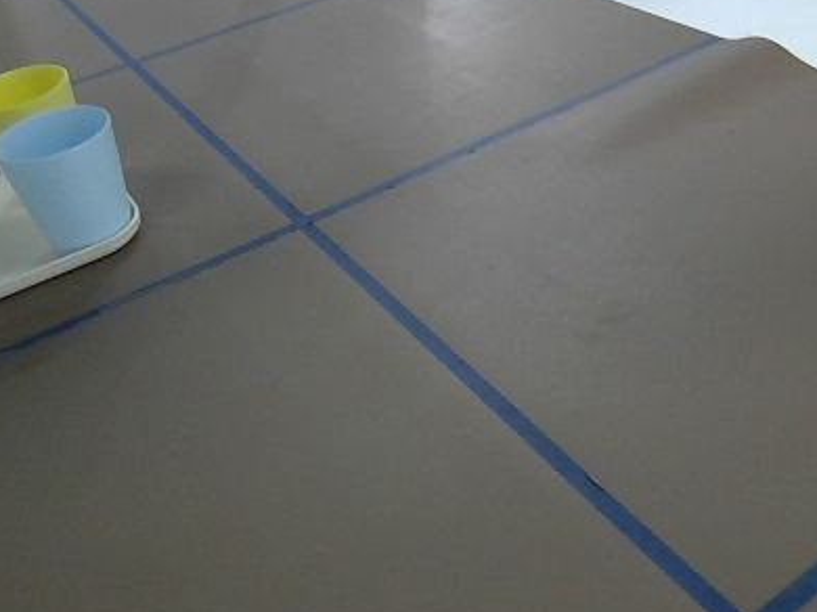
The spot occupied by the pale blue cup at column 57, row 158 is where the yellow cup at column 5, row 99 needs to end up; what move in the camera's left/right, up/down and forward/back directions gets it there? right 0.092 m, down 0.055 m, back 0.128 m
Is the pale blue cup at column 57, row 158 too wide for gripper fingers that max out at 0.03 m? yes
